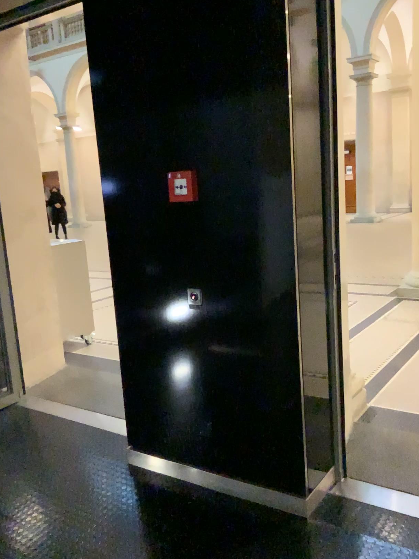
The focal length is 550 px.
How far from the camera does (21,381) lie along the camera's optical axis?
4.19 m

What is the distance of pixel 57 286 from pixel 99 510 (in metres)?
2.72

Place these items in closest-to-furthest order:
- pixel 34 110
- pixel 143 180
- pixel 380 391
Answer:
1. pixel 143 180
2. pixel 380 391
3. pixel 34 110

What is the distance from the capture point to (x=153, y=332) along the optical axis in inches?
108

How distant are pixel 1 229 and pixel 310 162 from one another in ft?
8.07

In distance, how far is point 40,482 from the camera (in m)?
2.91

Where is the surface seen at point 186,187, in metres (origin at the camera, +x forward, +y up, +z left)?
(2.44, 0.41, 0.10)

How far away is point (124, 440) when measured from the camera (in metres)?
3.17

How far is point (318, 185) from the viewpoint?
7.77ft

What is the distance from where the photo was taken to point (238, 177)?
2.30 metres

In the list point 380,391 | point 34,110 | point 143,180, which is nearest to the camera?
point 143,180

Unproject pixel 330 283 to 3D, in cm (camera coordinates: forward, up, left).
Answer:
(275, -2, -61)

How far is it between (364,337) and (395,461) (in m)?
2.09

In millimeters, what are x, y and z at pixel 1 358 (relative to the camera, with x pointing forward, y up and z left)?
(3972, -562, 1489)

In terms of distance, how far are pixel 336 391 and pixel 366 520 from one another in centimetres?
69

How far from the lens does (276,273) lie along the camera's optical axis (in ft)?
7.51

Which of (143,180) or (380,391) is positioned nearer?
(143,180)

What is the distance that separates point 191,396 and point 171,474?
1.43 feet

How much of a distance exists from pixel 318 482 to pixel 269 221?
1238mm

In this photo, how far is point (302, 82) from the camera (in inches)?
88.4

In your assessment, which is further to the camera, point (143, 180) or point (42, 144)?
point (42, 144)

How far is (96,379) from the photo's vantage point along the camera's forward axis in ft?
14.3
